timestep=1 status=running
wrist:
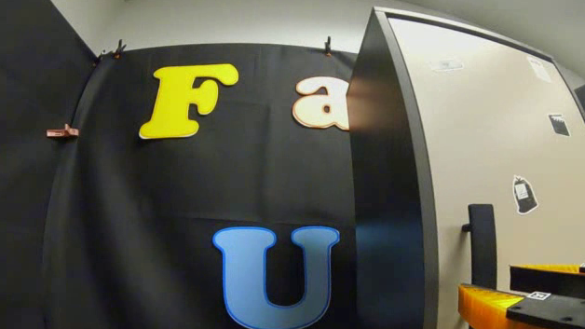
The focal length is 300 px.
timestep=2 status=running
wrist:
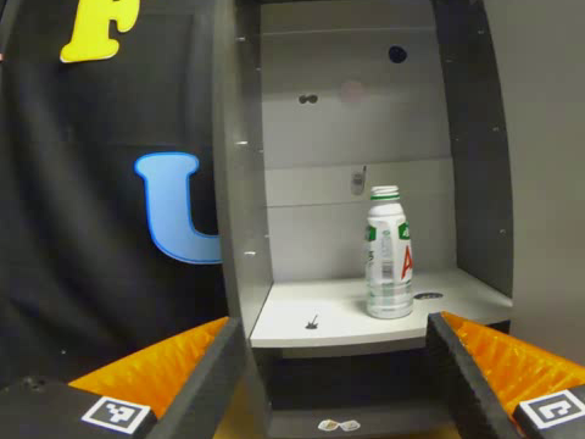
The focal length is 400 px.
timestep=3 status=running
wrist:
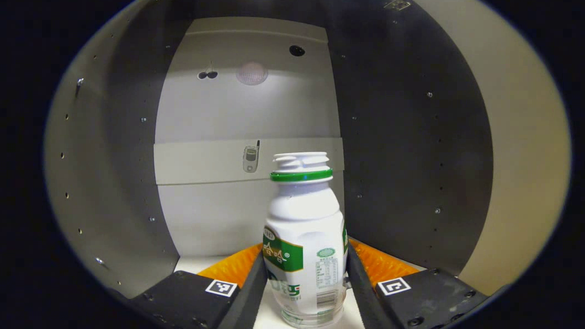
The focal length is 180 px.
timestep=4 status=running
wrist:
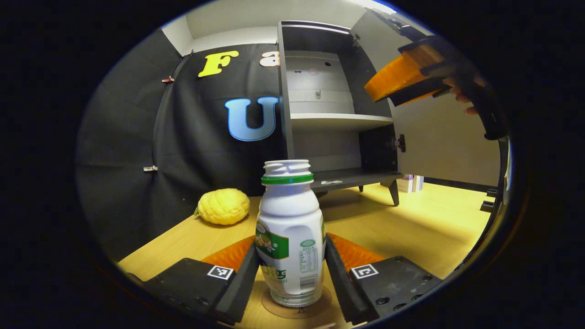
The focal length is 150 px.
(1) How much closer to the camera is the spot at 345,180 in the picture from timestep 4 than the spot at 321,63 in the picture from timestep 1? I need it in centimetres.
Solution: 62.6
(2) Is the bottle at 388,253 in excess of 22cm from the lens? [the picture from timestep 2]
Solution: yes
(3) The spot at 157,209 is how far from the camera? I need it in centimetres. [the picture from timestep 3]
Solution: 21.5
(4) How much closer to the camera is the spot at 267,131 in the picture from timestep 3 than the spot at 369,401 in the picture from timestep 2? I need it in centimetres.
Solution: 28.7
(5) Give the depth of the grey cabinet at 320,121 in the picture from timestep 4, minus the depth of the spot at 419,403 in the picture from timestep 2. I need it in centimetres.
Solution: -17.1
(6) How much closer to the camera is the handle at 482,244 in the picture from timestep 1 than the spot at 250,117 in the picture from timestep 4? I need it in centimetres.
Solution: 54.9
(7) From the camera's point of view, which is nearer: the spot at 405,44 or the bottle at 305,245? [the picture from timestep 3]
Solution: bottle at 305,245
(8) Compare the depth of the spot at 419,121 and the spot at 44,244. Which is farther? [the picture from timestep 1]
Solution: spot at 44,244
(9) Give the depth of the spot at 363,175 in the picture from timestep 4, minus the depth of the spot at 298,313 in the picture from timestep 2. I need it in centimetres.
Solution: -13.4
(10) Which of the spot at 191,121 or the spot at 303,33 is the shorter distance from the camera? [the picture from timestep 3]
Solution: spot at 191,121
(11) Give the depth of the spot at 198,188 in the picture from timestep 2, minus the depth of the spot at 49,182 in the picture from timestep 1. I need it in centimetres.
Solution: 27.1
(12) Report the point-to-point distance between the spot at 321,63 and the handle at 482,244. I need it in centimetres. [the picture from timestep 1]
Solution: 95.1
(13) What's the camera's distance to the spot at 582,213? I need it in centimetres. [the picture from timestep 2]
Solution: 30.4
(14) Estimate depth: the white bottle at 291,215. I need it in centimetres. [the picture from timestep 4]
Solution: 8.9
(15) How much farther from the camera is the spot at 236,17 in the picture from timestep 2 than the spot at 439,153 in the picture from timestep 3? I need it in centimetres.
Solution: 31.8
